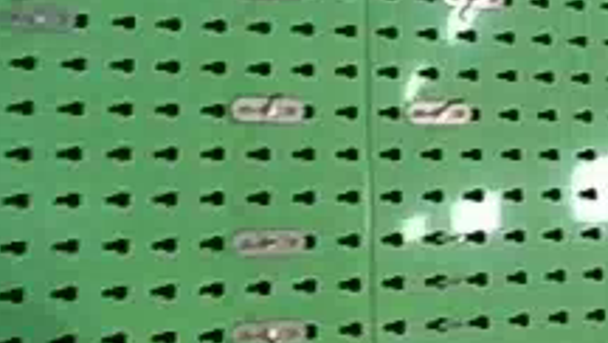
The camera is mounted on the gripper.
Taking depth into account, point 1,246 and point 434,125 are 48.3 centimetres apart.
Along the camera's viewing axis, point 401,184 is 70.4 centimetres out.
The estimated distance from point 54,68 to point 111,206 is 16.4 centimetres.
Looking through the camera, point 1,246 is about 69.1 centimetres away.
The z-distance from the camera to point 111,206 is 69.6 centimetres.
The picture puts point 229,288 at a depth of 68.6 centimetres.
